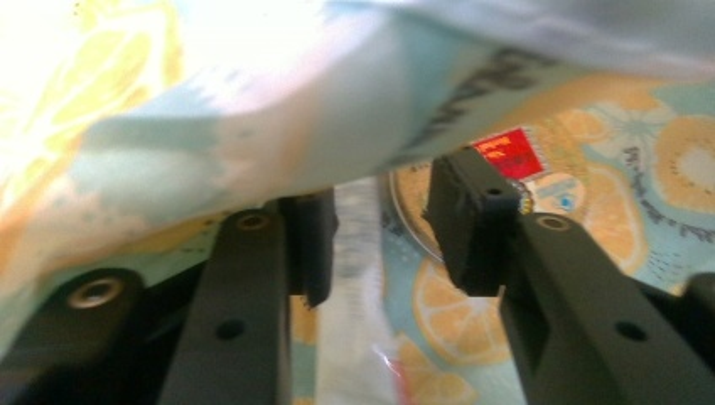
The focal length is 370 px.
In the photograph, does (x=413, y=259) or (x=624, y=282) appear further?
(x=413, y=259)

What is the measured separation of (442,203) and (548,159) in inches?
2.37

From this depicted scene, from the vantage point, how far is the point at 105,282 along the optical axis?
6.4cm

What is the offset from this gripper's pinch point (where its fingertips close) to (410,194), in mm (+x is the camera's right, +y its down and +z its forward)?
(16, 2, 36)

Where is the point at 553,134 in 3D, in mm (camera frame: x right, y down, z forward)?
(74, -26, 137)

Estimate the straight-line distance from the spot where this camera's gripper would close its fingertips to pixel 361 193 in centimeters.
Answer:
3.5

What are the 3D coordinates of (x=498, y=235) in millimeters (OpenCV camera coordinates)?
(32, 7, 83)

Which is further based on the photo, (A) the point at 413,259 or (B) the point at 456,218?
(A) the point at 413,259

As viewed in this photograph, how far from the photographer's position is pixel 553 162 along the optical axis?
0.13 metres

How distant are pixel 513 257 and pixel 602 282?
0.02 m

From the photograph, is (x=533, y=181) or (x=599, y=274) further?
(x=533, y=181)

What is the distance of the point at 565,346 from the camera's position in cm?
5.7

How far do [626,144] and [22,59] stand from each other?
9.62 inches

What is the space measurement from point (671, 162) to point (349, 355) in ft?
0.52

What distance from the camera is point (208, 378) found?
0.05 meters

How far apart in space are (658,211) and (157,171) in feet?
0.60

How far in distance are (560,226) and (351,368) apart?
0.262 ft

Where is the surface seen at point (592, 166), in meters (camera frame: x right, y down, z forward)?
(0.102, -0.016, 0.157)

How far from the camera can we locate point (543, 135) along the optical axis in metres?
0.14

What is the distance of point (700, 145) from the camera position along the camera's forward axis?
0.517 feet

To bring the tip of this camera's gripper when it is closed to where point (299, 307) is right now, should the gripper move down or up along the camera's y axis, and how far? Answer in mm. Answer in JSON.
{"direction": "down", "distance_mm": 42}

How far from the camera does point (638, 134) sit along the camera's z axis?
0.528 ft

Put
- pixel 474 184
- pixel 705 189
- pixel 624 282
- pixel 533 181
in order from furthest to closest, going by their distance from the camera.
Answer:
pixel 705 189
pixel 533 181
pixel 474 184
pixel 624 282

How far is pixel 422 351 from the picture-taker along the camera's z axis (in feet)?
0.42

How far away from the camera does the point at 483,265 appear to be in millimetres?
86

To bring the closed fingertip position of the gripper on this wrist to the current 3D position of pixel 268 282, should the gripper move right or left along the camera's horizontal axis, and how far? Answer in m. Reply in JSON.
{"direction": "left", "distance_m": 0.020}

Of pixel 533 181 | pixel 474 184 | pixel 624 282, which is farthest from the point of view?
pixel 533 181
